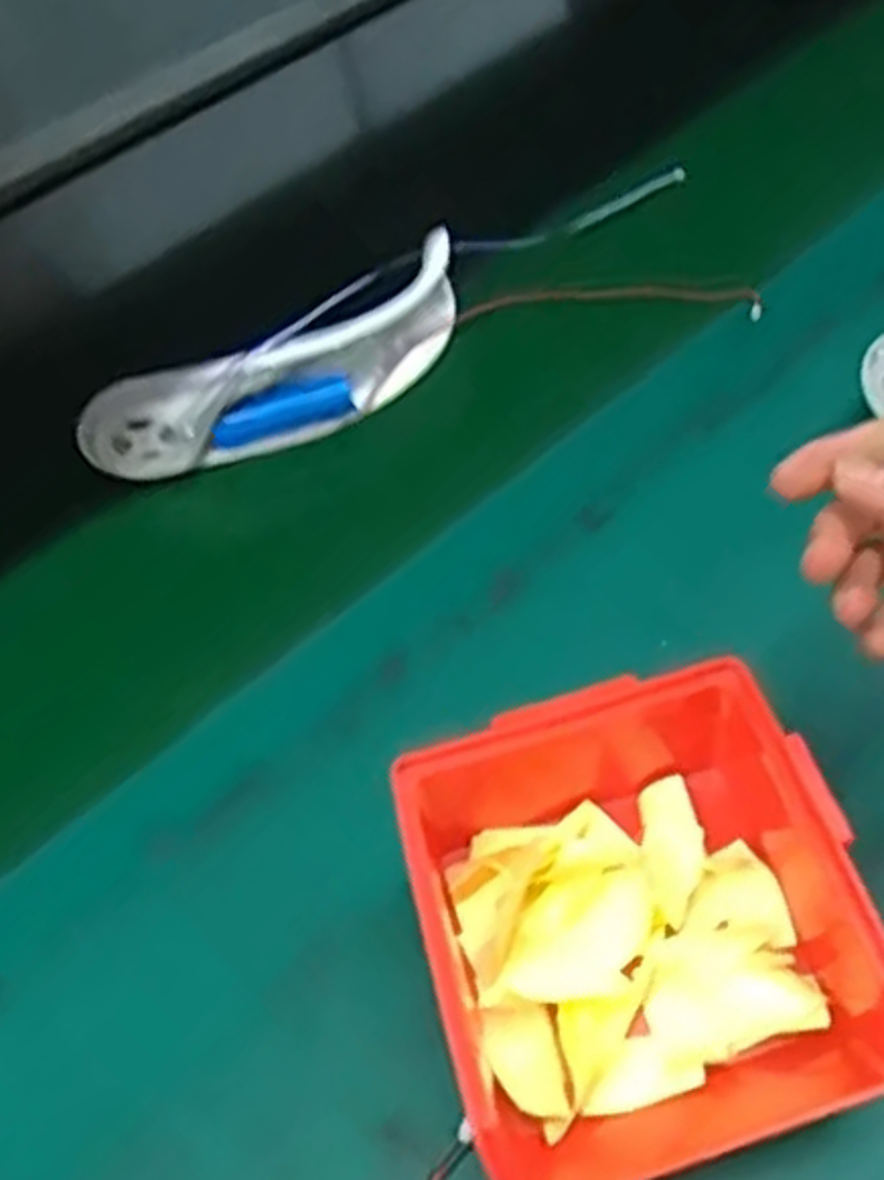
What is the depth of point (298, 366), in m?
0.54
